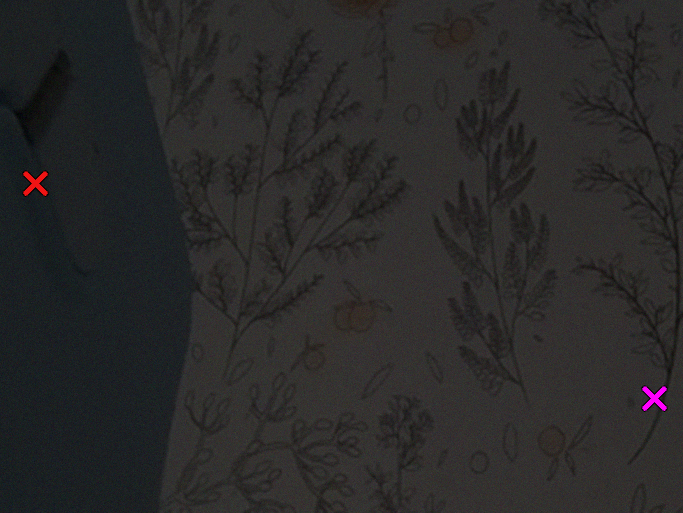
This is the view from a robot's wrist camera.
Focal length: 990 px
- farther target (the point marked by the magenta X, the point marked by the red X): point marked by the magenta X
